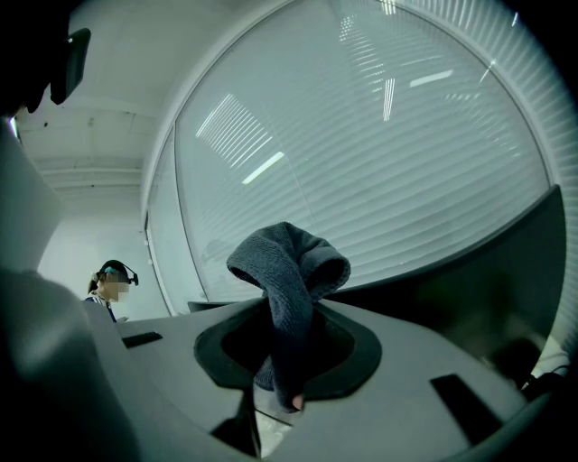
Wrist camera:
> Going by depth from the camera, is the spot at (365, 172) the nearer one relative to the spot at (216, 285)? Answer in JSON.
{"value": true}
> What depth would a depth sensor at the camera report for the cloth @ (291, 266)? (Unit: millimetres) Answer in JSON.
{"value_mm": 92}
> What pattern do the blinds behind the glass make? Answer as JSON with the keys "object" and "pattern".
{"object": "blinds", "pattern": "horizontal stripes"}
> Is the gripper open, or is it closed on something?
Closed on the cloth
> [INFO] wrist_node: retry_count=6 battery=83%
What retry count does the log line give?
6
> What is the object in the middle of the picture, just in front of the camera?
A dark grey-blue cloth
